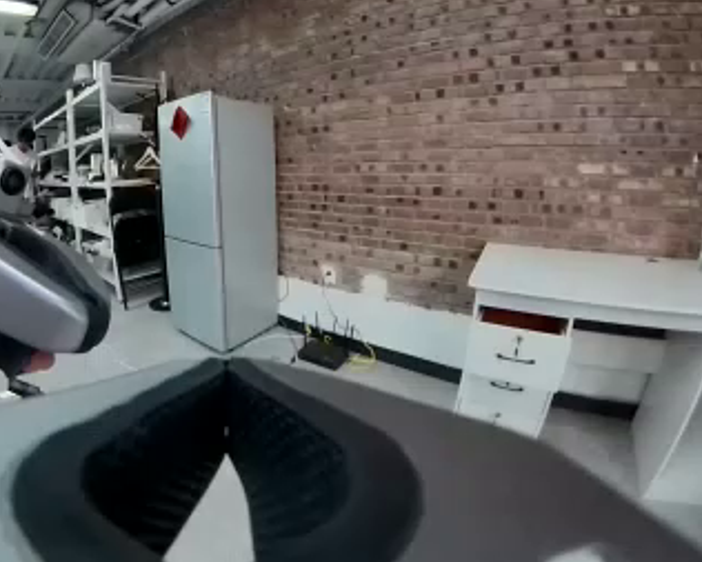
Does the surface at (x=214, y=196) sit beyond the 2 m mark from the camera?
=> no
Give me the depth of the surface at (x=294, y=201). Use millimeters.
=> approximately 2099 mm
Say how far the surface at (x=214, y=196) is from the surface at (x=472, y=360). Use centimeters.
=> approximately 136.8 cm
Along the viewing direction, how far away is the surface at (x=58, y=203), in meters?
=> approximately 2.715 m
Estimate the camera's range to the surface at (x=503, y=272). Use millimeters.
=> approximately 1299 mm
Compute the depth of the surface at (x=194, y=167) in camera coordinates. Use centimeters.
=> approximately 160.3 cm
